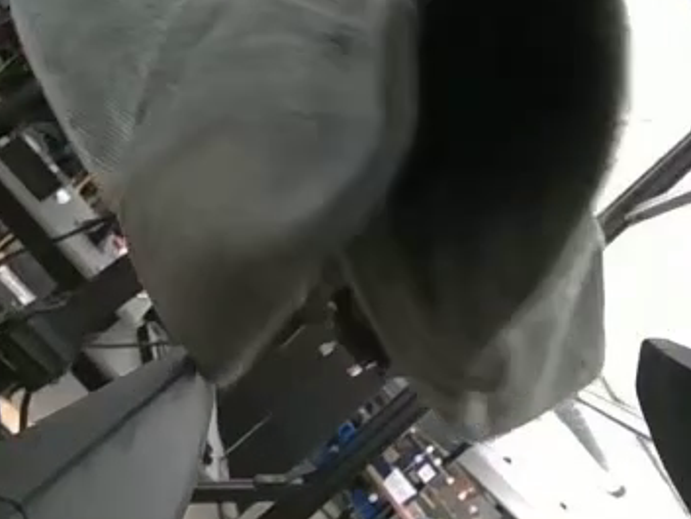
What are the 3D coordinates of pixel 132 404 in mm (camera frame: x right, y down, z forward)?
(-27, 19, 82)

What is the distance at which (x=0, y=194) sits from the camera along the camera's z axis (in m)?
1.108

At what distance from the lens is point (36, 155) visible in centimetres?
114.3

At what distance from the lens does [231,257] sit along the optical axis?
0.095 metres

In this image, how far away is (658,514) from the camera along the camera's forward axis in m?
4.091

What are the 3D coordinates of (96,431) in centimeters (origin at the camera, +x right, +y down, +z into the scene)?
(-2.9, 2.0, 7.4)

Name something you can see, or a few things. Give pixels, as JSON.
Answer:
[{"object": "hat", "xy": [337, 145]}]

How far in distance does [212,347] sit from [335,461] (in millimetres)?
771

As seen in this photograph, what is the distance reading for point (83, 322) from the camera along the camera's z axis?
0.688 meters

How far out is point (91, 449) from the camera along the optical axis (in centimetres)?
7.0

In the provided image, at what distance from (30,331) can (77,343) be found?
48 mm

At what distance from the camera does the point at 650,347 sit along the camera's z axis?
0.334ft

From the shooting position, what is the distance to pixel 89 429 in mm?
74

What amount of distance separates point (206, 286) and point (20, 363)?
2.237 feet

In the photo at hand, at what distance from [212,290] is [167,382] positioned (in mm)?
15
